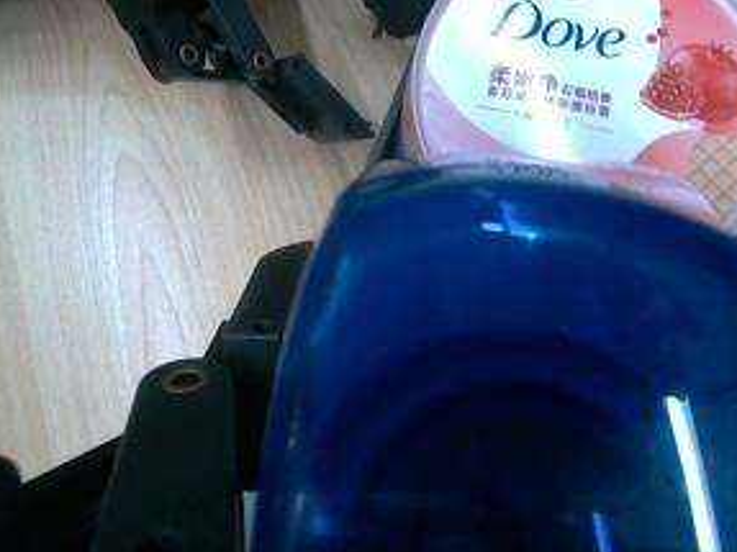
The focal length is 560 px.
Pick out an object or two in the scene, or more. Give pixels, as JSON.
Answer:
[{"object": "blue bottle", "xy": [545, 381]}]

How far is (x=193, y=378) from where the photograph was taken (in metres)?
0.08

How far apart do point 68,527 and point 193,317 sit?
0.454 ft

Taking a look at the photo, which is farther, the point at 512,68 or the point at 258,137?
the point at 258,137

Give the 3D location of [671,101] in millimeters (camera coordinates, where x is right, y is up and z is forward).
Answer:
(77, 45, 143)

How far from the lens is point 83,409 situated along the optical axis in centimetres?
19.4

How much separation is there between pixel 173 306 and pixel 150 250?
0.075 ft

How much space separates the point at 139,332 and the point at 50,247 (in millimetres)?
46

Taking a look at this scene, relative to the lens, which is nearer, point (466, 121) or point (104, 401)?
point (466, 121)

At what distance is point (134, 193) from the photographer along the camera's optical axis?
205 millimetres

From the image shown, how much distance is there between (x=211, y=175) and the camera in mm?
207

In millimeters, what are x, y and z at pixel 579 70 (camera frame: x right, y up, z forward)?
(54, 53, 142)

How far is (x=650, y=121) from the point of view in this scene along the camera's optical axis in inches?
5.58

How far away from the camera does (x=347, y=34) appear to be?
0.22 metres

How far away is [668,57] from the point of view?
0.14m

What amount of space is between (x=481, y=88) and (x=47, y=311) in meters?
0.17

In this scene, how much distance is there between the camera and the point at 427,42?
142 millimetres
